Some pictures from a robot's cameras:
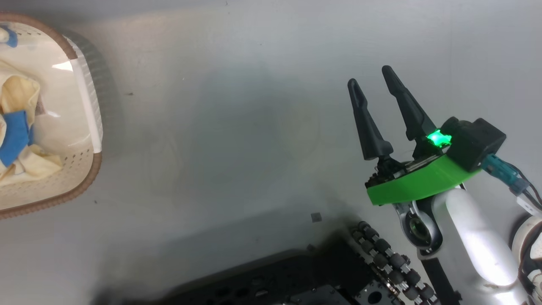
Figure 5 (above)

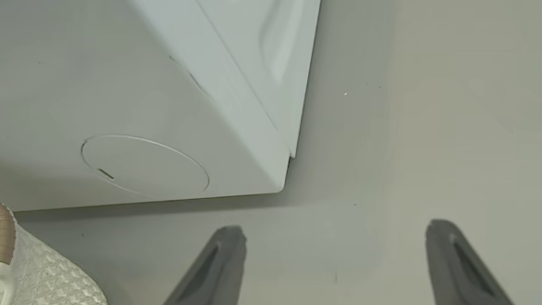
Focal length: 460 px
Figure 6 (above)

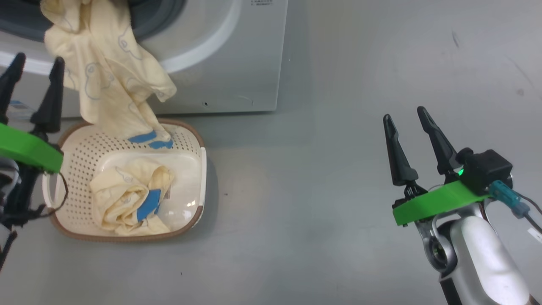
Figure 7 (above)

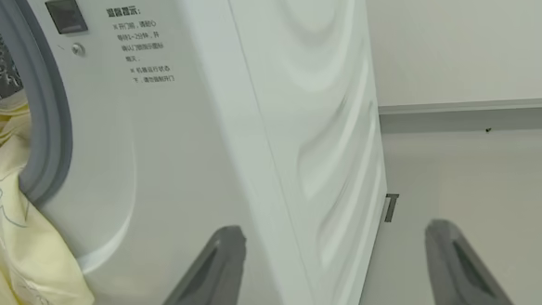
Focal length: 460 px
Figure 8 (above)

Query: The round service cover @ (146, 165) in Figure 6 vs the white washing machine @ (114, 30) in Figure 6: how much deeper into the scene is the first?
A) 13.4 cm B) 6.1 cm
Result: A)
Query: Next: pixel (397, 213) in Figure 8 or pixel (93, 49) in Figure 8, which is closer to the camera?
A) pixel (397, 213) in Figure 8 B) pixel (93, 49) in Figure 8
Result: B)
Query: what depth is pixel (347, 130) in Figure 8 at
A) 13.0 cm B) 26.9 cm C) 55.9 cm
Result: C)
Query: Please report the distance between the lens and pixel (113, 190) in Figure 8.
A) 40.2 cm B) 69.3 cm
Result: A)
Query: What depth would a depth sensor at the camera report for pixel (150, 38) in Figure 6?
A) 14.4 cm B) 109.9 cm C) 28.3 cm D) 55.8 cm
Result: C)
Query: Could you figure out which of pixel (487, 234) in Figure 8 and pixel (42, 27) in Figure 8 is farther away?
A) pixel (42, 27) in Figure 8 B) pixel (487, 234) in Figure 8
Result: B)
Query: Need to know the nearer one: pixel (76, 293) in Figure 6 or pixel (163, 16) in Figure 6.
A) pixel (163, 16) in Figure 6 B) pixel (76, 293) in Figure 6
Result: A)
